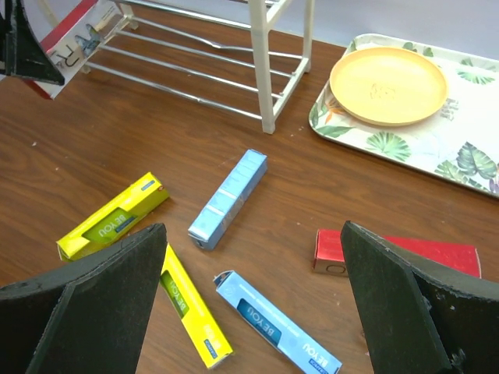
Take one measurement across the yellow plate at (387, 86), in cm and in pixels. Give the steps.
Actual size ~ 19.9 cm
Opposite edges: (330, 86), (447, 86)
Size in the image = 447 - 330 = 117 px
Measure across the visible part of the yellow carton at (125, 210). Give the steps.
Actual size ~ 16.5 cm
Opposite edges: (62, 259), (161, 184)
Size in the image = sqrt((161 - 62)**2 + (259 - 184)**2) = 124 px
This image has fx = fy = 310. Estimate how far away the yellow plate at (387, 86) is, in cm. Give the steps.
Distance = focal length * actual size / size in the image = 310 * 19.9 / 117 = 52.7 cm
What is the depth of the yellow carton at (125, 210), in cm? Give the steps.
Distance = focal length * actual size / size in the image = 310 * 16.5 / 124 = 41.2 cm
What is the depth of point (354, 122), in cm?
53.0
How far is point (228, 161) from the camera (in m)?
0.513
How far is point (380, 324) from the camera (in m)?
0.105
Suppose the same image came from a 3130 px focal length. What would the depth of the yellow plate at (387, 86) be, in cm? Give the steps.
Distance = focal length * actual size / size in the image = 3130 * 19.9 / 117 = 532.4 cm
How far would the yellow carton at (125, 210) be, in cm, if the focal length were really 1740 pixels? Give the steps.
Distance = focal length * actual size / size in the image = 1740 * 16.5 / 124 = 231.5 cm
